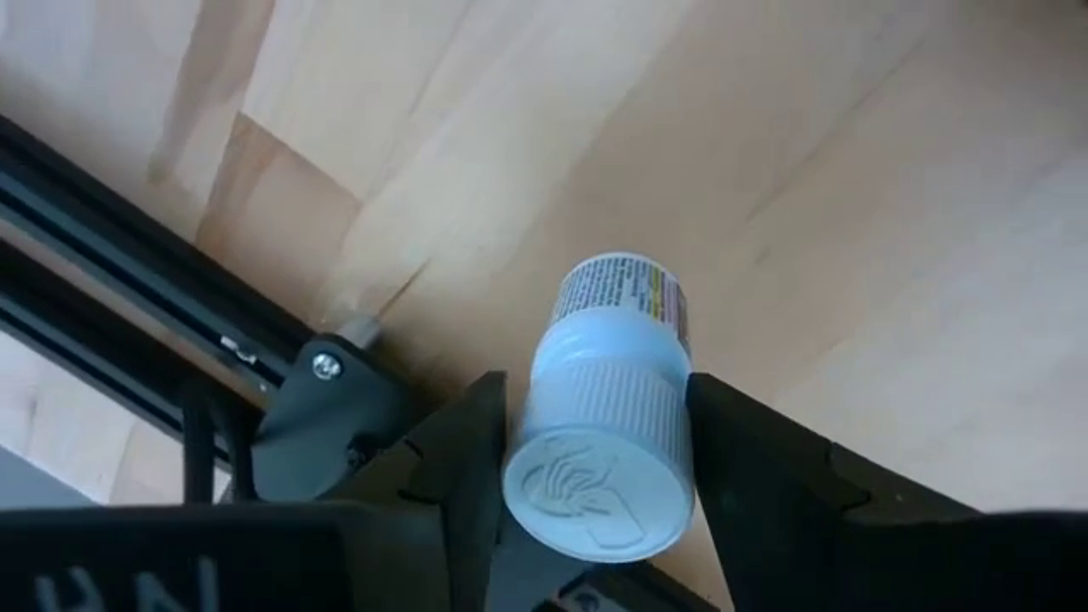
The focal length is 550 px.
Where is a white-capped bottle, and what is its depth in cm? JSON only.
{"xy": [606, 408], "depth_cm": 9.0}
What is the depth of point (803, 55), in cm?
13.3
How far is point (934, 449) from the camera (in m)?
0.175
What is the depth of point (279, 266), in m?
0.196
